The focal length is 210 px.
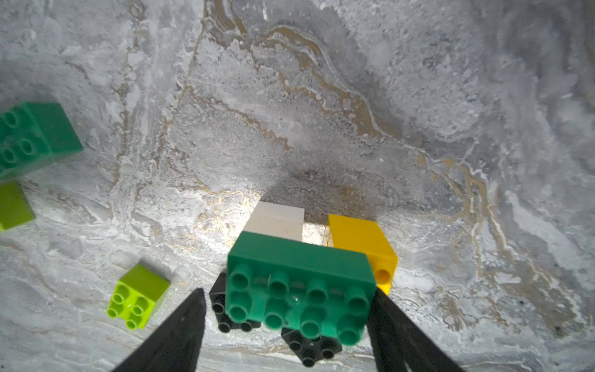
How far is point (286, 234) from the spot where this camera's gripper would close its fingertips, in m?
0.030

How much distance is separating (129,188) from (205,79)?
9.4cm

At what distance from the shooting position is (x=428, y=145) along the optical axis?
0.123 m

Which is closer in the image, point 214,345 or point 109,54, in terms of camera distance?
point 109,54

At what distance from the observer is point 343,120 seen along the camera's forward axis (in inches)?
4.91

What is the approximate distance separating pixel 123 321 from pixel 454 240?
0.275 m

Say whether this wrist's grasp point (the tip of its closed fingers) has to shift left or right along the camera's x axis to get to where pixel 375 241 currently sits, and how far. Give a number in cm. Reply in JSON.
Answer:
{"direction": "right", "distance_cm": 4.7}

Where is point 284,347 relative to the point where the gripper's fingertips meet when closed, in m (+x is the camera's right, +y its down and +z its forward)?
(-0.004, 0.080, 0.080)

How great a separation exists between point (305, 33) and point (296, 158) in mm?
65

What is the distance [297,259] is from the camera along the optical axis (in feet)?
0.298

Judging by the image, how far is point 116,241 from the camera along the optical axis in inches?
6.51

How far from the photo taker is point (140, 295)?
0.502 feet

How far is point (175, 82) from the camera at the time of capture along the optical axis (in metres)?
0.129

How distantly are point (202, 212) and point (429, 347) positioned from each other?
139 mm

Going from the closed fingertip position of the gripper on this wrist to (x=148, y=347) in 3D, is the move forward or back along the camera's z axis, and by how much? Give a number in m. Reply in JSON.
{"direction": "back", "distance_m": 0.032}

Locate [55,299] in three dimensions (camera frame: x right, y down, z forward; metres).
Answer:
(-0.211, 0.100, 0.188)

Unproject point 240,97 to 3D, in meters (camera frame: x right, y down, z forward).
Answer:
(-0.030, -0.048, 0.128)

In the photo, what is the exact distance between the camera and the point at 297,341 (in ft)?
0.467

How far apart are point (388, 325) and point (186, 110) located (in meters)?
0.149

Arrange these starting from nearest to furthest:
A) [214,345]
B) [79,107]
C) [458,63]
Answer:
[458,63]
[79,107]
[214,345]

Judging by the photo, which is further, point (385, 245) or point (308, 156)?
point (308, 156)

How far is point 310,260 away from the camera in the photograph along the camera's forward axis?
0.091 meters

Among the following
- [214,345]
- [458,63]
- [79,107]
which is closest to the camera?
[458,63]

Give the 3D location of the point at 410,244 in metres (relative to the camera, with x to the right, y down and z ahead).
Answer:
(0.083, 0.039, 0.140)

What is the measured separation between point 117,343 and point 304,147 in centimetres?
24.3

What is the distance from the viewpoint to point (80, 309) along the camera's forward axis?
7.41 inches

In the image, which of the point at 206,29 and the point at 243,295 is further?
the point at 206,29
